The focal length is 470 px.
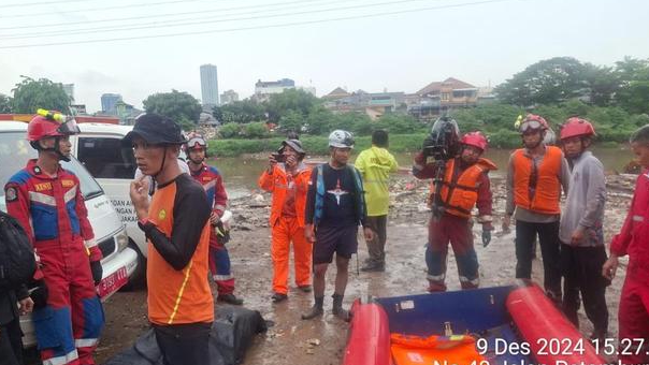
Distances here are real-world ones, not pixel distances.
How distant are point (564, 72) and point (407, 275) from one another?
50.0 metres

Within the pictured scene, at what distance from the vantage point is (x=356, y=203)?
4.61m

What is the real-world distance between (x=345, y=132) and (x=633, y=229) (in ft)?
8.15

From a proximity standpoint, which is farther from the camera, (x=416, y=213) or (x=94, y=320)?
(x=416, y=213)

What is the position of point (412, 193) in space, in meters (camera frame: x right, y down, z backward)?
(2.33, 0.30, -12.58)

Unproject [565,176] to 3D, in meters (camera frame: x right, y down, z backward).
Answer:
(2.22, -0.05, -4.35)

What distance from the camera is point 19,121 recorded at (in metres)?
4.39

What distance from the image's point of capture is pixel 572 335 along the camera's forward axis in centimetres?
305

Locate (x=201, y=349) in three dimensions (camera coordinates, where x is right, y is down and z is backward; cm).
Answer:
(-62, 85, -240)

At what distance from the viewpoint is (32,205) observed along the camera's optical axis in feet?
10.4

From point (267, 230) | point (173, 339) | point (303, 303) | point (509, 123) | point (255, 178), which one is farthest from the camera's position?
point (509, 123)

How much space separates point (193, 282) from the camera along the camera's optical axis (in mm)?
2343

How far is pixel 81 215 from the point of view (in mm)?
3504

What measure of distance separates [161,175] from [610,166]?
2237 centimetres

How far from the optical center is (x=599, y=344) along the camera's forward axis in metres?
3.94

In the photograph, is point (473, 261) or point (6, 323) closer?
point (6, 323)

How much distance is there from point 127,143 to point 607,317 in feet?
12.9

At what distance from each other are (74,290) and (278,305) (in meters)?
2.29

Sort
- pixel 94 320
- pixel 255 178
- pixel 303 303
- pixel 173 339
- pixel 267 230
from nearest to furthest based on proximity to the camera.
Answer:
pixel 173 339, pixel 94 320, pixel 303 303, pixel 267 230, pixel 255 178

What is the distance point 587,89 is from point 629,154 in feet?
78.5

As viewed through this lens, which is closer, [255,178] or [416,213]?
[416,213]

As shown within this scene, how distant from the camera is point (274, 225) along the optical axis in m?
5.40

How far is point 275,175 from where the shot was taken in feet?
18.1
